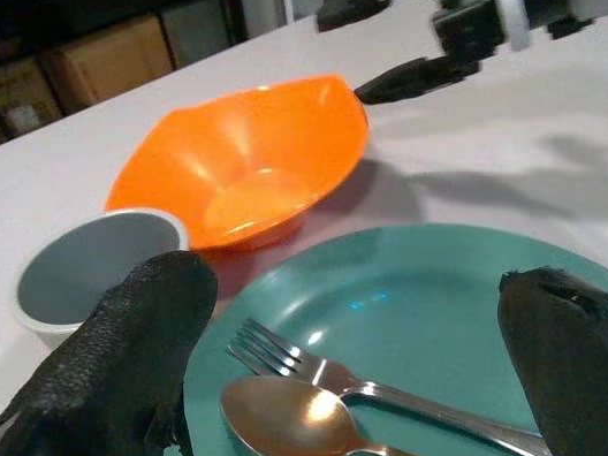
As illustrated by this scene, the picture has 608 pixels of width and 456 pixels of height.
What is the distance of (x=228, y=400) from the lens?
21.0cm

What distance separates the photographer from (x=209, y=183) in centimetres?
39.0

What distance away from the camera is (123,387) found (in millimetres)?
63

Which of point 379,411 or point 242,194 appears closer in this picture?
point 379,411

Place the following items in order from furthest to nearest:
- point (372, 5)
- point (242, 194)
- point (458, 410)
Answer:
1. point (242, 194)
2. point (372, 5)
3. point (458, 410)

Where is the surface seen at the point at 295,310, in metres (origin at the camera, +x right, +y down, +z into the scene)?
(-0.005, 0.046, 0.258)

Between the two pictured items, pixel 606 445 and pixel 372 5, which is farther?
pixel 372 5

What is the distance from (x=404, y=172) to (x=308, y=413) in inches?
9.22

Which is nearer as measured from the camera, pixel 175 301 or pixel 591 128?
pixel 175 301

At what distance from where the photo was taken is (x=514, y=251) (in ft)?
0.826

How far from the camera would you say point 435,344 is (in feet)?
0.786

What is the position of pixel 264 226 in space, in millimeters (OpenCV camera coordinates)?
(-23, -1, 276)

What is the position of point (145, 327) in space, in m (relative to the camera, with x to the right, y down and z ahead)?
(-0.024, 0.015, 0.070)

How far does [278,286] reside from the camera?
0.263 metres

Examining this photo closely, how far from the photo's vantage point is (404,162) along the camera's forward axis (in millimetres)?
391

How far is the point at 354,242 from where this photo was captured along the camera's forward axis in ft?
0.908

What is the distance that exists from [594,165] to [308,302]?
10.19 inches

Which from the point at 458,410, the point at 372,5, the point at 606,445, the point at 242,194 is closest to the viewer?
the point at 606,445

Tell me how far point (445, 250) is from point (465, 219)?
71 mm

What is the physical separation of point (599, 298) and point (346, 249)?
202 millimetres

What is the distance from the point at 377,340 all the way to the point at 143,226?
0.461 ft

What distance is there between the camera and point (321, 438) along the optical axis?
192 mm

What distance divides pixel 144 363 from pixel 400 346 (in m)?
0.194
